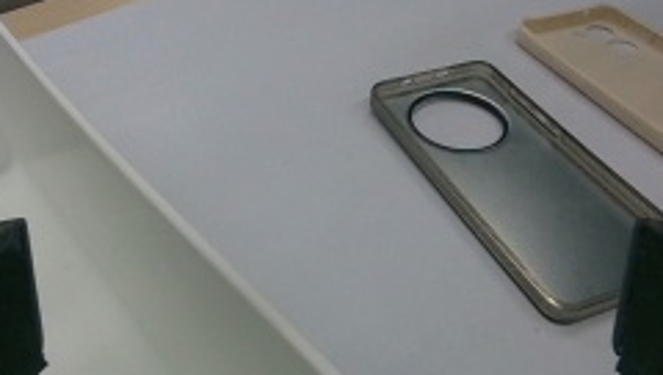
**Question:** I need to know if the point at column 241, row 75 is closer than 70 centimeters to the camera.
[A] No
[B] Yes
**Answer:** B

**Question:** distance camera the point at column 545, row 125
[A] 19.2 centimeters
[B] 34.8 centimeters
**Answer:** B

**Question:** Looking at this photo, what's the depth of the point at column 145, row 56?
[A] 38.8 centimeters
[B] 25.1 centimeters
**Answer:** A

**Question:** Compute the depth of the point at column 266, row 282 in camera coordinates.
[A] 25.1 centimeters
[B] 15.2 centimeters
[C] 9.2 centimeters
[D] 41.6 centimeters
**Answer:** A

**Question:** What is the distance between the camera and the point at column 437, row 232?
[A] 42.3 centimeters
[B] 28.1 centimeters
[C] 63.7 centimeters
**Answer:** B

**Question:** Is it more than 10 centimeters from the camera to the point at column 426, row 335?
[A] Yes
[B] No
**Answer:** A

